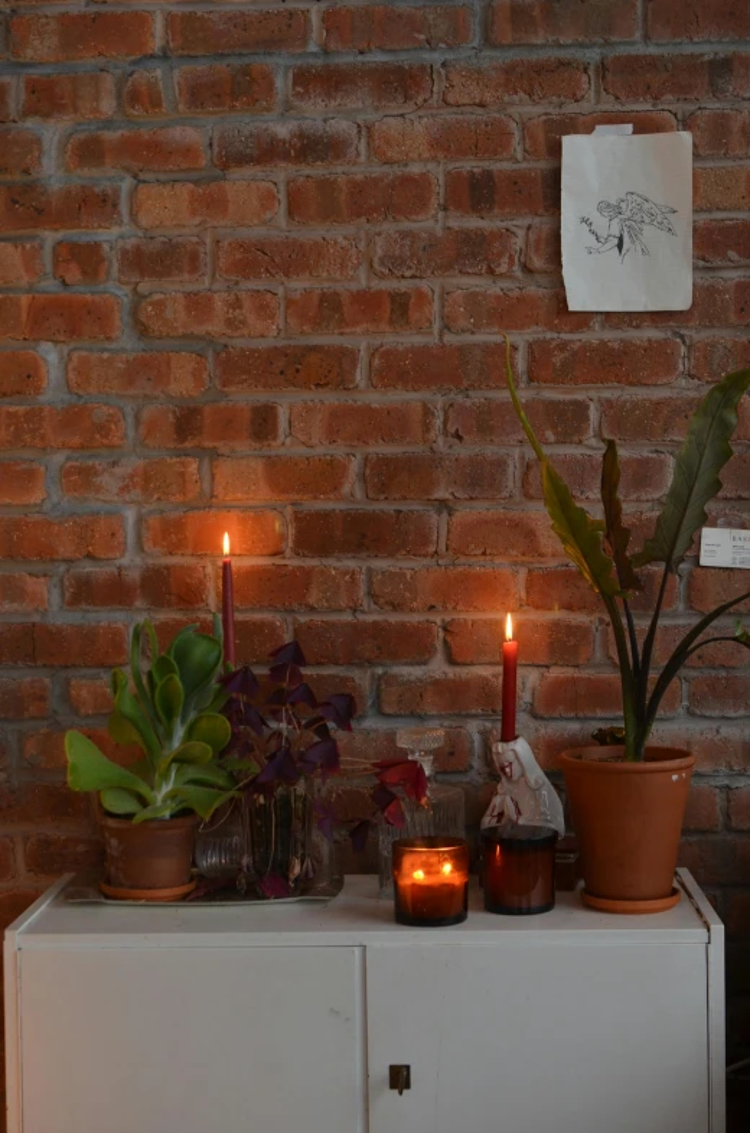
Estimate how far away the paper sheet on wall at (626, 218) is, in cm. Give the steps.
Opposite edges: (626, 124), (626, 312)
Actual span ≈ 28.0 cm
Span in pixels = 312 - 124 = 188 px
Focal length ≈ 1210 px
Distance from the camera = focal length × actual span / span in pixels = 1210 × 28.0 / 188 = 180.2 cm
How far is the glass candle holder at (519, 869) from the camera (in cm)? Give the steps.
Opposite edges: (518, 824), (518, 915)
Actual span ≈ 11.5 cm
Span in pixels = 915 - 824 = 91 px
Distance from the camera = focal length × actual span / span in pixels = 1210 × 11.5 / 91 = 152.9 cm
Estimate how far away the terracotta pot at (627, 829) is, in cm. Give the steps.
Opposite edges: (620, 747), (620, 913)
Actual span ≈ 21.2 cm
Span in pixels = 913 - 747 = 166 px
Distance from the camera = focal length × actual span / span in pixels = 1210 × 21.2 / 166 = 154.5 cm
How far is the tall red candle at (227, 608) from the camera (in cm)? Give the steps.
Opposite edges: (226, 532), (229, 669)
Actual span ≈ 19.0 cm
Span in pixels = √((229 - 226)² + (669 - 532)²) = 137 px
Distance from the camera = focal length × actual span / span in pixels = 1210 × 19.0 / 137 = 167.8 cm
